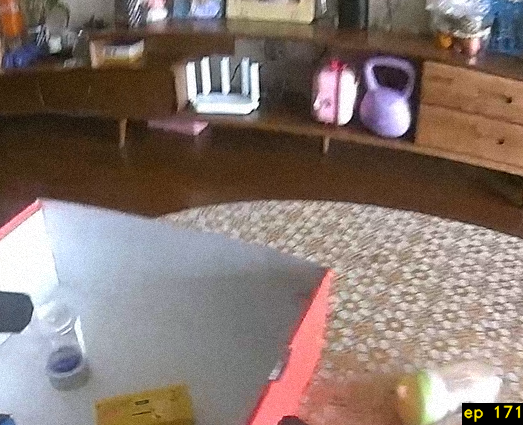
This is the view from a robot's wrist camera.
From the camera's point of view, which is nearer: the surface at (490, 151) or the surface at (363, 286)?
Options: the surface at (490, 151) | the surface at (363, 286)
the surface at (363, 286)
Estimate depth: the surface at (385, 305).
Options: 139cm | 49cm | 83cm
49cm
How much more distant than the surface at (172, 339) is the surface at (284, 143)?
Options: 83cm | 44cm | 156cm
156cm
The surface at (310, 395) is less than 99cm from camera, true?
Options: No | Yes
Yes
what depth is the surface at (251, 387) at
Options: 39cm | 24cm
39cm
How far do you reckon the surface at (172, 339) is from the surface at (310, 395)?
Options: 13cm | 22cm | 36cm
13cm
